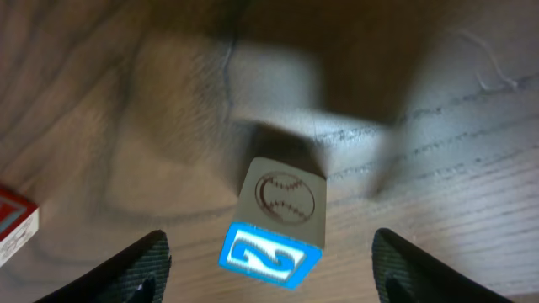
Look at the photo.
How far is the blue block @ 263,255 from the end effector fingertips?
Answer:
0.8 cm
